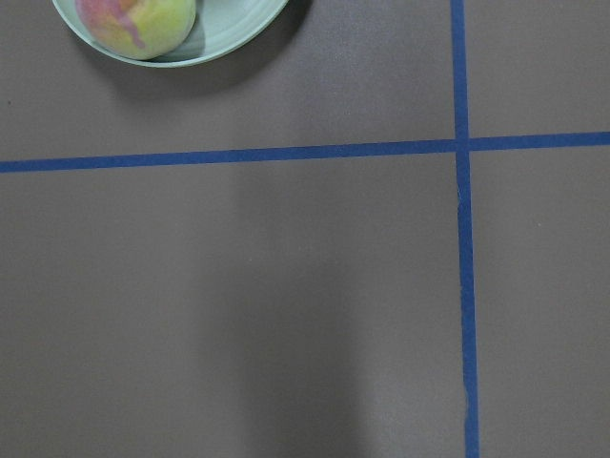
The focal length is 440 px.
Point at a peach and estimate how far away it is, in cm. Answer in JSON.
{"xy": [137, 24], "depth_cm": 30.8}
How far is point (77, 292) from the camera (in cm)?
37.1
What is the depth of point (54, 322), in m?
0.37
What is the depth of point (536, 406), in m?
0.33
